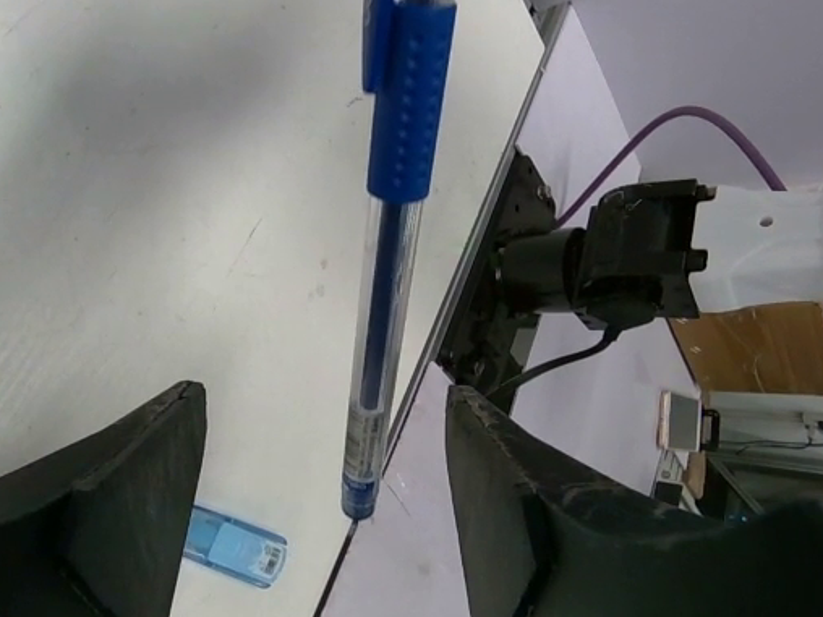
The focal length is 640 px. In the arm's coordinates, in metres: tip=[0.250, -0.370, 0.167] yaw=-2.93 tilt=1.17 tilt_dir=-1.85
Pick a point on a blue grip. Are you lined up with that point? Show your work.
Blue grip: pixel (407, 119)
Going straight down, the gripper lands at: (51, 384)
Offset right in the picture ≈ -0.027 m, after correcting for the viewing angle (in raw pixels, the point is right of the landing spot)
Offset up in the picture ≈ 0.048 m
Picture right, in the arm's axes = (cos(yaw), sin(yaw)) = (cos(-2.93), sin(-2.93)) = (-0.978, -0.210)
Picture up, in the arm's axes = (-sin(yaw), cos(yaw)) = (0.210, -0.978)
Move = offset right * picture right + offset up * picture up = -0.027 * (-0.978, -0.210) + 0.048 * (0.210, -0.978) = (0.036, -0.041) m
Goal = tip + move = (0.250, -0.370) + (0.036, -0.041) = (0.286, -0.411) m
Length of the move = sqrt(0.036^2 + (-0.041)^2) = 0.055 m
Lined up (within 0.02 m)? 0.055 >= 0.02, so no
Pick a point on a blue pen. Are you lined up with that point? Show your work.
Blue pen: pixel (413, 85)
Going straight down, the gripper lands at: (51, 384)
Offset right in the picture ≈ -0.029 m, after correcting for the viewing angle (in raw pixels, the point is right of the landing spot)
Offset up in the picture ≈ 0.051 m
Picture right, in the arm's axes = (cos(yaw), sin(yaw)) = (cos(-2.93), sin(-2.93)) = (-0.978, -0.210)
Picture up, in the arm's axes = (-sin(yaw), cos(yaw)) = (0.210, -0.978)
Move = offset right * picture right + offset up * picture up = -0.029 * (-0.978, -0.210) + 0.051 * (0.210, -0.978) = (0.039, -0.044) m
Goal = tip + move = (0.250, -0.370) + (0.039, -0.044) = (0.289, -0.414) m
Length of the move = sqrt(0.039^2 + (-0.044)^2) = 0.059 m
Lined up (within 0.02 m)? 0.059 >= 0.02, so no
